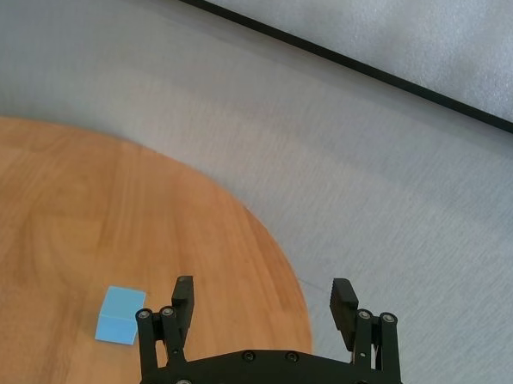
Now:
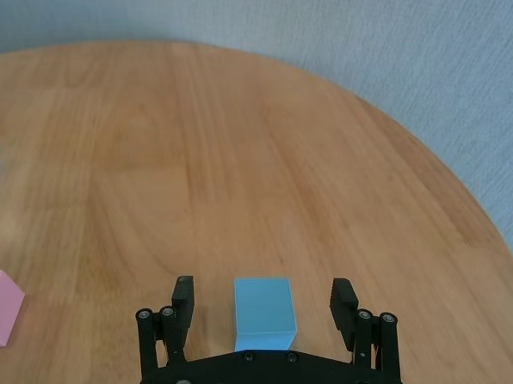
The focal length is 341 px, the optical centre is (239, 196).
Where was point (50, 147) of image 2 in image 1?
[3, 186]
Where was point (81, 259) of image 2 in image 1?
[2, 261]
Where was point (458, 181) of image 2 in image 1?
[292, 273]
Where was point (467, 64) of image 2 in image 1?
[320, 202]
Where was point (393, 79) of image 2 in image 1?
[274, 202]
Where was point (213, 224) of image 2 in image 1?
[109, 261]
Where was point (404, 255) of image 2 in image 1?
[237, 307]
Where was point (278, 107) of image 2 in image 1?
[185, 201]
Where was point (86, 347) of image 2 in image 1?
out of view
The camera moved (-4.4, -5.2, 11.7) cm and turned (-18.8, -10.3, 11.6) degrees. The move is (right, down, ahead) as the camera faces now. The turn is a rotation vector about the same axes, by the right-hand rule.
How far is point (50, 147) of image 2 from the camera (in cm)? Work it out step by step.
Match in image 1: (3, 186)
Lens distortion: small
Corrected for the turn = (3, 186) rotated by (18.8, 10.3, -11.6) degrees = (69, 117)
Parallax in y = 117 - 147 = -30 px
Pixels from centre = 117 - 196 = -79 px
Depth = (focal length * move down - pixels from centre * move ahead) / parallax = (341 * (-5.2) - (-79) * 11.7) / (-30) = (-1773.2 - (-924.3)) / (-30) = -848.9 / (-30) = 28.3 cm
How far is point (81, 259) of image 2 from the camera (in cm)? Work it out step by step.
Match in image 1: (2, 261)
Lens distortion: small
Corrected for the turn = (2, 261) rotated by (18.8, 10.3, -11.6) degrees = (93, 183)
Parallax in y = 183 - 259 = -76 px
Pixels from centre = 183 - 196 = -13 px
Depth = (focal length * move down - pixels from centre * move ahead) / parallax = (341 * (-5.2) - (-13) * 11.7) / (-76) = (-1773.2 - (-152.1)) / (-76) = -1621.1 / (-76) = 21.3 cm
